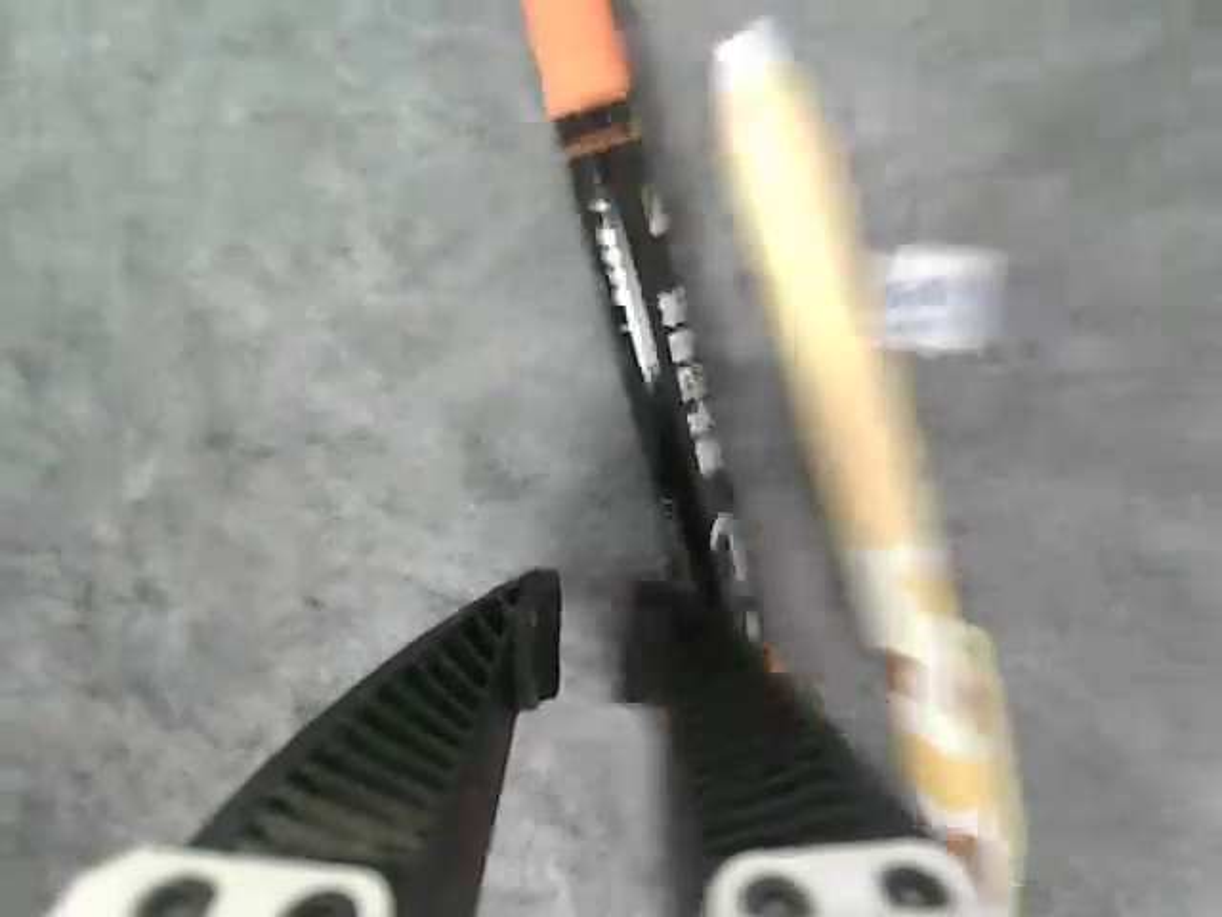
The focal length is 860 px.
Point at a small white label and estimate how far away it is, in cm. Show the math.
Pixel: (944, 291)
Edge pixels: (884, 299), (1001, 299)
Size in the image = 1001 - 884 = 117 px
Real size ~ 1.6 cm
Distance = focal length * real size / size in the image = 860 * 1.6 / 117 = 11.8 cm
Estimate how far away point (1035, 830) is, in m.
0.147
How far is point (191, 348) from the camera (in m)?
0.117
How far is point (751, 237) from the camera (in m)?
0.112
